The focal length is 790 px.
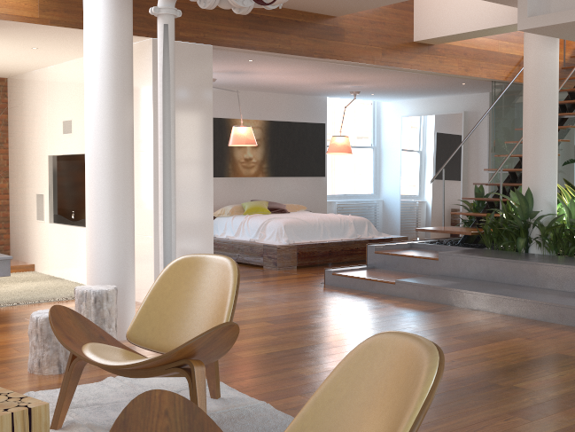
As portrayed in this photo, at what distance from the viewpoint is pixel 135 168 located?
6.93 metres

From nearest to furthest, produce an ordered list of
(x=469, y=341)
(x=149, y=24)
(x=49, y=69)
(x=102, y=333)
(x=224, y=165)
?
(x=102, y=333), (x=469, y=341), (x=149, y=24), (x=49, y=69), (x=224, y=165)

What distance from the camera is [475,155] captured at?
39.3 ft

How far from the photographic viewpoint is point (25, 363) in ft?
15.6

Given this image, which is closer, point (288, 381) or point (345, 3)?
point (288, 381)

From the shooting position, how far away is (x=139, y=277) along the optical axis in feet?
22.8

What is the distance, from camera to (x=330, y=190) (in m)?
13.0

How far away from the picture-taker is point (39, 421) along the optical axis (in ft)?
6.94

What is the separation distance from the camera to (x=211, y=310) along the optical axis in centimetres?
370

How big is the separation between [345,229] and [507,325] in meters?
4.50

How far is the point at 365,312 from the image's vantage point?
6404mm

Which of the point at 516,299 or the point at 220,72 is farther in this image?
the point at 220,72

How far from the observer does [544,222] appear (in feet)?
24.4

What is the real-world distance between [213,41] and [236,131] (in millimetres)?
2492

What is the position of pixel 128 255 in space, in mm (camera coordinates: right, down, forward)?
(-1088, 272, 5393)

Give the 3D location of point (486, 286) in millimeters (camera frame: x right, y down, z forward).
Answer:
(1726, 613, 6773)

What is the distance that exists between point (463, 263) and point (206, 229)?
7.93ft

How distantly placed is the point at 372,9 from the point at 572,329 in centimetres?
406

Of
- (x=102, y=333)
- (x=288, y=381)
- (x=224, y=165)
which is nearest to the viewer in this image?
(x=102, y=333)

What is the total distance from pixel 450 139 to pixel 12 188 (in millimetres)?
6506

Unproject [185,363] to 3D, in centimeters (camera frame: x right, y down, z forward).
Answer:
(-42, 60, 323)

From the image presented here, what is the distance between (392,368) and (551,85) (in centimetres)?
611

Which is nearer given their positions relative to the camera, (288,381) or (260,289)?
(288,381)
